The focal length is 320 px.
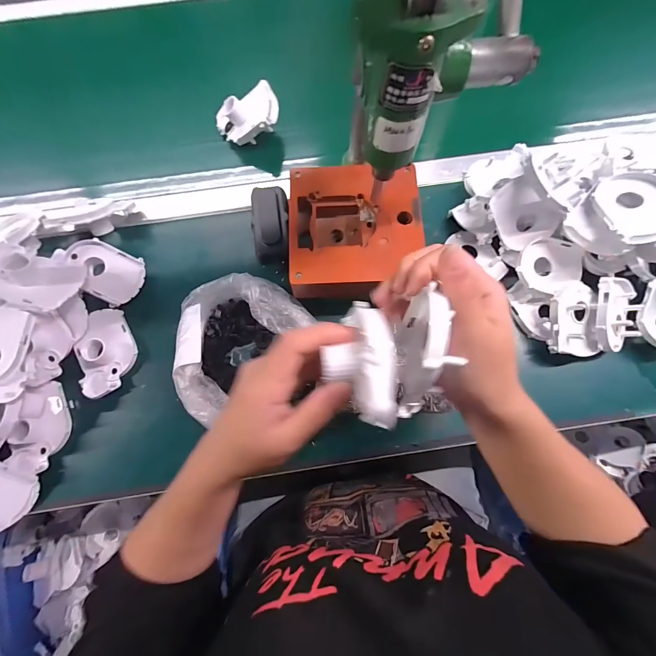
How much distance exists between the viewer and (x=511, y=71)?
23.2cm

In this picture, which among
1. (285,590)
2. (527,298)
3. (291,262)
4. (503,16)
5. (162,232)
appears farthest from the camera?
(162,232)

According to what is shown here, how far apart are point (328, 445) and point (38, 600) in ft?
2.097

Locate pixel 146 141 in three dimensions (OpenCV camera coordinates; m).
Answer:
(-0.719, -0.735, 1.288)

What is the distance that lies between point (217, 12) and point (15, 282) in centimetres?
126.3

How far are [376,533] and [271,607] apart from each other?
0.121 meters

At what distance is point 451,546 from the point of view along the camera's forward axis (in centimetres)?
23.2

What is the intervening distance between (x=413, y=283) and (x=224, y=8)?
142.4 cm

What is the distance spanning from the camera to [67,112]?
3.693 ft

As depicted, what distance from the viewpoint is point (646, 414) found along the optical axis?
0.375 metres

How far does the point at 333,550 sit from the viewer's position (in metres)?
0.241

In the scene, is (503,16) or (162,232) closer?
(503,16)

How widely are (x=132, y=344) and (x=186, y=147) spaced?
1326 mm

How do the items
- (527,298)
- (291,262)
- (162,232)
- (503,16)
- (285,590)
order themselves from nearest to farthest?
(285,590) < (503,16) < (291,262) < (527,298) < (162,232)

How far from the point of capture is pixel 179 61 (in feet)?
3.836

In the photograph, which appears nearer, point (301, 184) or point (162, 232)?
point (301, 184)

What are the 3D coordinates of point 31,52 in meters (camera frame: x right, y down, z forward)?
(-0.860, -0.797, 0.947)

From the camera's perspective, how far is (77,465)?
1.218 ft

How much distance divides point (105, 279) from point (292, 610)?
0.402m

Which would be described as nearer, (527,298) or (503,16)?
(503,16)

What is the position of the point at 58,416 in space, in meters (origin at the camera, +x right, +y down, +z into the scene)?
(-0.312, 0.104, 0.365)

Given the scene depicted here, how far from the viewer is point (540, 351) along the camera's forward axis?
40.1 centimetres

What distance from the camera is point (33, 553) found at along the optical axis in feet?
1.849
